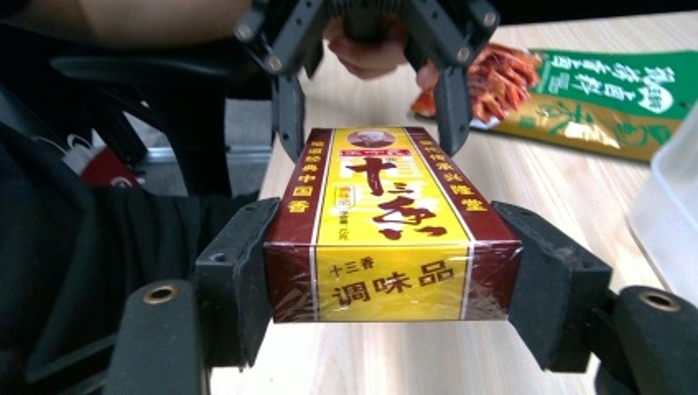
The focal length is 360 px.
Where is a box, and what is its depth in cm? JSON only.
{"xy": [394, 247], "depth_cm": 7.8}
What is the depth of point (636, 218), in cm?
22.3
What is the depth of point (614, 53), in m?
0.383
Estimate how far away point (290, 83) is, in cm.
16.4
